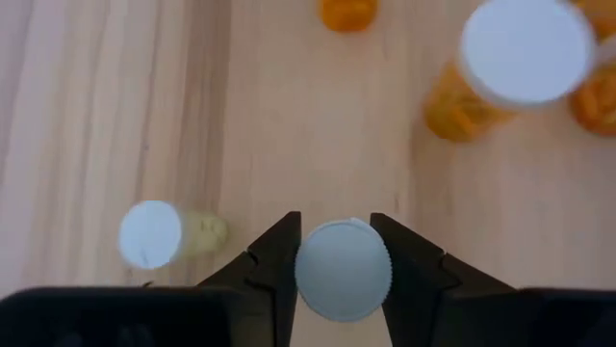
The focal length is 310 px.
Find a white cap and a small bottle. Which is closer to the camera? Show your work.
White cap: pixel (343, 263), depth ≈ 8.2 cm
Small bottle: pixel (167, 234), depth ≈ 11.8 cm
Comparison: 8.2 < 11.8
Closer to the camera: white cap
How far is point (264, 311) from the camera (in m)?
0.055
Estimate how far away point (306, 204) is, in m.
0.180
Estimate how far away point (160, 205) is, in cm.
12.1
